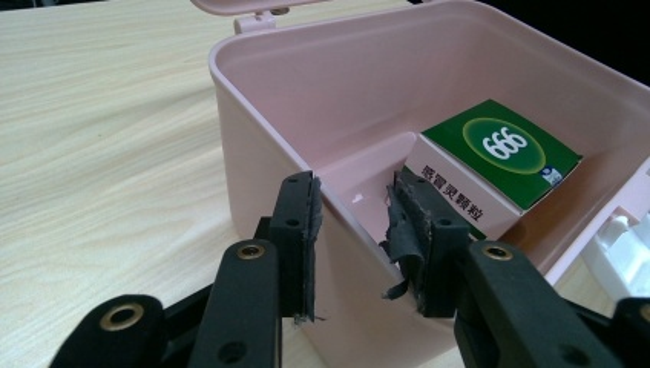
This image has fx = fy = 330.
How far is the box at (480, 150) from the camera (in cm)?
19.8
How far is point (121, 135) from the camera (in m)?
0.270
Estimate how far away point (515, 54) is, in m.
0.234
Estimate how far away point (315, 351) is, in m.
0.187
